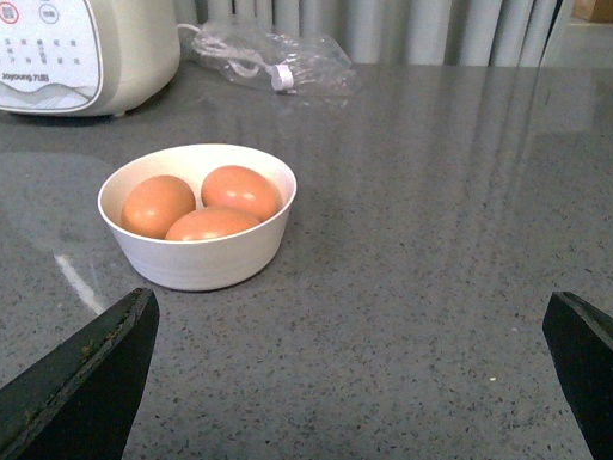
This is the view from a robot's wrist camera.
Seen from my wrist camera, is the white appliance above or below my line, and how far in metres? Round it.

up by 0.01 meters

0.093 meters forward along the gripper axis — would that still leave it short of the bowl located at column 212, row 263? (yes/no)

yes

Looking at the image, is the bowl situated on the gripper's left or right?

left

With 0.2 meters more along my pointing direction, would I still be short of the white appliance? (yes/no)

yes

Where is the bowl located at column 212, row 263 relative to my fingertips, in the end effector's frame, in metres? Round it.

left by 0.06 meters, down by 0.09 meters and forward by 0.13 meters

